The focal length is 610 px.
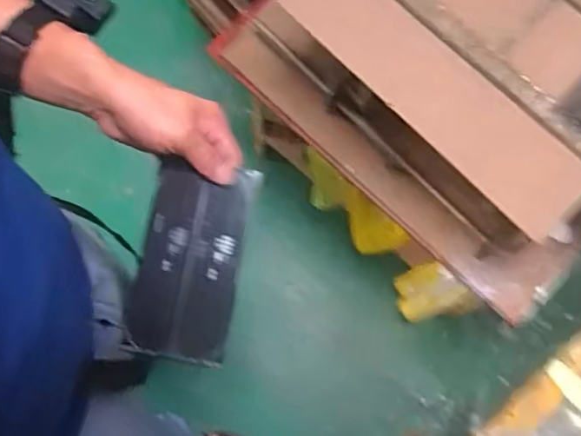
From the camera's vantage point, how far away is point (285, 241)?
1.556 meters

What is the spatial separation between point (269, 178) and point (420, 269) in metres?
0.473

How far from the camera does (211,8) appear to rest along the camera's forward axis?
4.254 ft

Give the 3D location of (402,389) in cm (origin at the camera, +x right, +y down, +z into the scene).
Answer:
(25.9, 39.6, 141.5)

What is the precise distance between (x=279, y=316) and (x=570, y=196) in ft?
3.090

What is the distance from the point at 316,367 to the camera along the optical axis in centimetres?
148.7

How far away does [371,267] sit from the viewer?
4.895 feet

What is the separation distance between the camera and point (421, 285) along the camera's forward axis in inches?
51.06

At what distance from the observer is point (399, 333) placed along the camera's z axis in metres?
1.455

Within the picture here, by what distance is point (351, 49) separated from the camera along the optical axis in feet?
2.483

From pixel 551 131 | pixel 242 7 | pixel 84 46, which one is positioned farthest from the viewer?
pixel 242 7

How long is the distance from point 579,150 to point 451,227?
24.8 cm

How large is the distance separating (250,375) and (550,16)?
3.486 feet

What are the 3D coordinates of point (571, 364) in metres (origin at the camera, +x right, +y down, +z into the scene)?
(0.259, 0.135, 0.566)

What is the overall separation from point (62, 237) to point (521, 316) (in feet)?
2.317

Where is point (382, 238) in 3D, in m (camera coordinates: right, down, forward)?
(0.197, 0.044, 1.312)

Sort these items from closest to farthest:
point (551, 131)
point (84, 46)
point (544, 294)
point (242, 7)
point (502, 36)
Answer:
point (84, 46)
point (551, 131)
point (502, 36)
point (544, 294)
point (242, 7)

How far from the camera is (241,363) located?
152.2cm

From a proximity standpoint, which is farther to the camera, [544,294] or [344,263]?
[344,263]

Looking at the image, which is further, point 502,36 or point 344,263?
point 344,263

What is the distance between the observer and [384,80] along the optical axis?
2.429ft

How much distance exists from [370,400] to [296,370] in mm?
192
